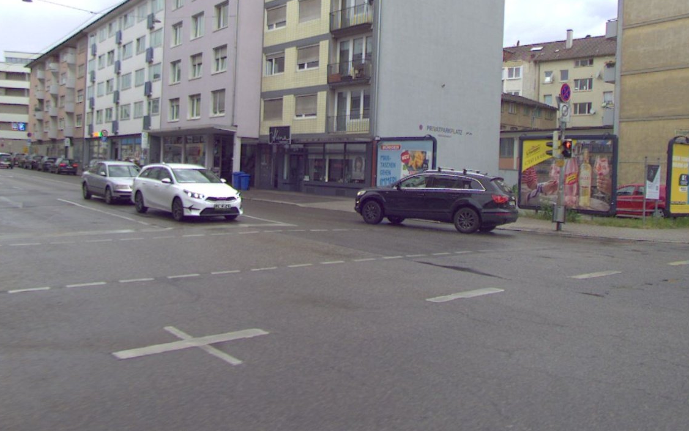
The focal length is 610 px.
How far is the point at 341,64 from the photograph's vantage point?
3219cm

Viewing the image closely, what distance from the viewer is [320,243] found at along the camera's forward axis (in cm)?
1288

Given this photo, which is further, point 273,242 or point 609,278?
point 273,242

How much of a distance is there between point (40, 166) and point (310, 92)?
3576cm

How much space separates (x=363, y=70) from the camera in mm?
31983

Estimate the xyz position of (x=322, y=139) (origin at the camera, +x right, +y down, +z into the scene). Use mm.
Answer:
(-1232, -3862, 32063)

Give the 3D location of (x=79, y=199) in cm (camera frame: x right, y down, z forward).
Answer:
(-1041, -61, 2308)

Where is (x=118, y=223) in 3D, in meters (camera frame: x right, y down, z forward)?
(-5.87, 0.21, 15.36)

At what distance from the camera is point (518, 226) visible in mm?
21363

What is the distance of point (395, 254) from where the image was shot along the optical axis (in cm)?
1181

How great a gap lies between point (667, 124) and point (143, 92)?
127 ft

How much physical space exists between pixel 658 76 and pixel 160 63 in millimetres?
35032

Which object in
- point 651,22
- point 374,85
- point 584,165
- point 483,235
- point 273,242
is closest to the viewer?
point 273,242

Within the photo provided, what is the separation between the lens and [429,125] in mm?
33693

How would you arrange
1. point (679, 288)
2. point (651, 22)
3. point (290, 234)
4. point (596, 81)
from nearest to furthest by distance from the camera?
point (679, 288) → point (290, 234) → point (651, 22) → point (596, 81)

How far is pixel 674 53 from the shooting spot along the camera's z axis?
119 feet

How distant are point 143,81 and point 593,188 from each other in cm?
3899

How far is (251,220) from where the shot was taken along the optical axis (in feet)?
56.7

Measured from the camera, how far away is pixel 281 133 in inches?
1352

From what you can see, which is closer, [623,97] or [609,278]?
[609,278]

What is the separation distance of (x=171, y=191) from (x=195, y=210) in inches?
43.3

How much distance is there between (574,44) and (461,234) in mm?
68969

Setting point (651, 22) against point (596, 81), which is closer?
point (651, 22)
